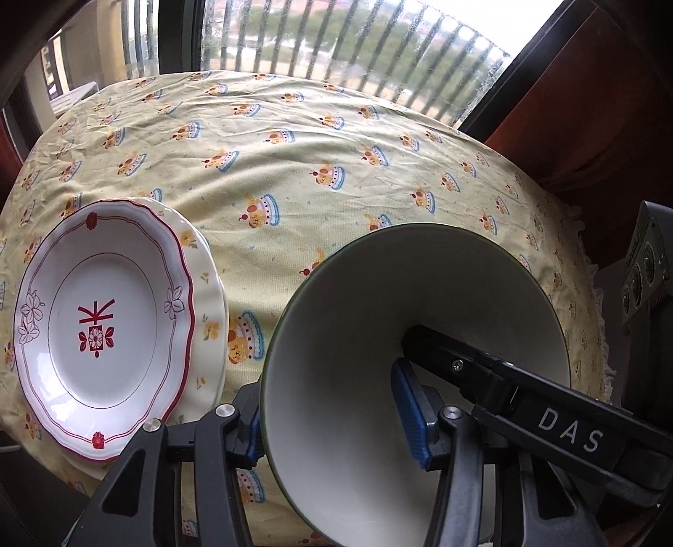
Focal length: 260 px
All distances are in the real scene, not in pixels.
How far does the point at x=293, y=488 sit from the point at x=370, y=501? Roughly is fine. Don't use digits.
Answer:
four centimetres
Taking the point at x=370, y=501 as the closer one, how much farther is the point at x=243, y=196? Roughly is fine. Don't use digits.
Answer:
fourteen centimetres
Which has the larger depth value, the point at x=141, y=346 or the point at x=252, y=104?
Answer:
the point at x=252, y=104
Estimate depth: the point at x=271, y=100. Roughly is fine. Don't use digits.
Answer:
twenty-eight centimetres
Find the distance between the point at x=293, y=488 and the camera. Roughly is fine. Don't use digits.
Answer:
six centimetres
For this image, determine the depth of the point at x=335, y=79. Roughly is fine. Don't use digits.
Answer:
one hundred fifty centimetres
